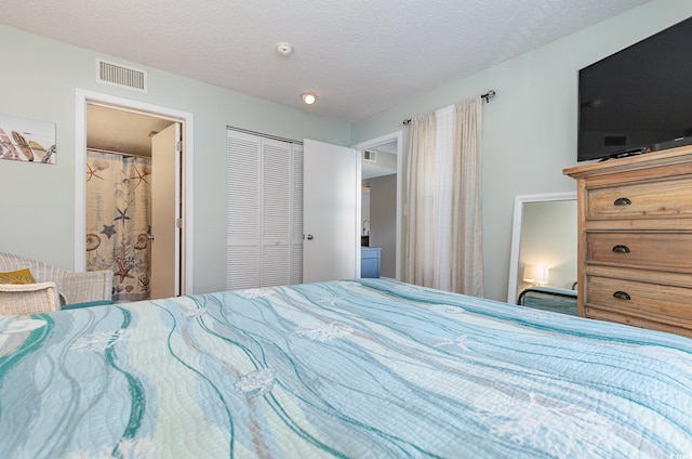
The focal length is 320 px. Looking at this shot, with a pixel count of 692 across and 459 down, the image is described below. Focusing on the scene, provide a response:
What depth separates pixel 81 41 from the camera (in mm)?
2531

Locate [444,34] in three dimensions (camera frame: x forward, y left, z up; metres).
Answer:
(2.41, -0.74, 1.46)

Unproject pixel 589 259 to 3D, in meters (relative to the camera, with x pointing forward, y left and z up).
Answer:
(1.83, -1.38, -0.17)

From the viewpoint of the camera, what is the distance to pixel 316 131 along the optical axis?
163 inches

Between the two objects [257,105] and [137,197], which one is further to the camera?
[137,197]

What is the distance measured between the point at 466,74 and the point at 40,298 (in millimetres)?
3615

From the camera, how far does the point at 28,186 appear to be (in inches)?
96.0

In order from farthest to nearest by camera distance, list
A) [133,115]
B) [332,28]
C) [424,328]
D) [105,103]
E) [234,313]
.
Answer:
[133,115]
[105,103]
[332,28]
[234,313]
[424,328]

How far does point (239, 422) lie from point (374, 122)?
13.1 feet

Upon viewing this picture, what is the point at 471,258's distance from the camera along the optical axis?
2.95 metres

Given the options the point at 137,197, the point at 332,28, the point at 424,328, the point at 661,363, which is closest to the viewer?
the point at 661,363

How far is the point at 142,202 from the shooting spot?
15.3 feet

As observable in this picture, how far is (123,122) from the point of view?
3848 mm

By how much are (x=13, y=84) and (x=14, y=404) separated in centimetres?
296

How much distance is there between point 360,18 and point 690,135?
1990 mm

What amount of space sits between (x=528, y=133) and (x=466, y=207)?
77 centimetres

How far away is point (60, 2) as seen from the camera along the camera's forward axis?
2090 millimetres

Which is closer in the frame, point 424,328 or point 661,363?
point 661,363

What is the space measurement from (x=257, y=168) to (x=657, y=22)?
11.3ft

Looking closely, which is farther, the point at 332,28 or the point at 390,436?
the point at 332,28

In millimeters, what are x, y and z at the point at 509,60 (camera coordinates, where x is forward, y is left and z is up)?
(2768, -1403, 1449)

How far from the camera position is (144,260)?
4656 mm

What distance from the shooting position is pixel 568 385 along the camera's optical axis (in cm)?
62
